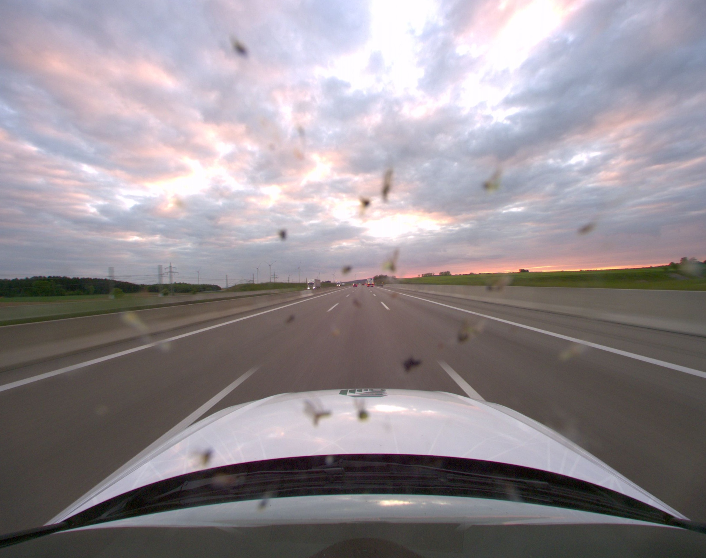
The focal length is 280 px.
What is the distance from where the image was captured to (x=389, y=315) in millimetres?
13566

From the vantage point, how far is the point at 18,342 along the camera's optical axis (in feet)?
19.3

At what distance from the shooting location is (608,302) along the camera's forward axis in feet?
33.5

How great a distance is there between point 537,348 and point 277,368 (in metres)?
5.64

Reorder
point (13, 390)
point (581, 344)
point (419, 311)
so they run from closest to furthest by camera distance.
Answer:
point (13, 390), point (581, 344), point (419, 311)

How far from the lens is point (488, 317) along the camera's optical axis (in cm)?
1186

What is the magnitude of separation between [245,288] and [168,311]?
226 ft

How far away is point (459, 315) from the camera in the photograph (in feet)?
42.1

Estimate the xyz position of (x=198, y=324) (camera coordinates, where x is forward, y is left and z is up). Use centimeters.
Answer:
(1181, 632, -186)

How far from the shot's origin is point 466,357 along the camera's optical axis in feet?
18.7

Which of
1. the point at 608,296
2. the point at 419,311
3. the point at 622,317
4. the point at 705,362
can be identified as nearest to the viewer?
the point at 705,362

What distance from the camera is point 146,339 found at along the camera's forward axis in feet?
28.5

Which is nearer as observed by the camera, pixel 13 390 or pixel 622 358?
pixel 13 390

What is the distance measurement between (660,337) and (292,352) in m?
9.29

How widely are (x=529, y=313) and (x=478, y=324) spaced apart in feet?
15.4

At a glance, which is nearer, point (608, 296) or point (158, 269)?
point (608, 296)

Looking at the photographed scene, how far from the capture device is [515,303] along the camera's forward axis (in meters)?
16.4

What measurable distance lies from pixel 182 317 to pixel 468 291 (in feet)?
69.1

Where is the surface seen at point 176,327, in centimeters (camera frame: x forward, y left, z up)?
(1041, 637, -174)

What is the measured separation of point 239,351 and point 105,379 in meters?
2.41

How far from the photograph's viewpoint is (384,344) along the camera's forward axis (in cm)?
714

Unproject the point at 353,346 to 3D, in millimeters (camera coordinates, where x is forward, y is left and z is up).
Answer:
(6938, -7, -1631)
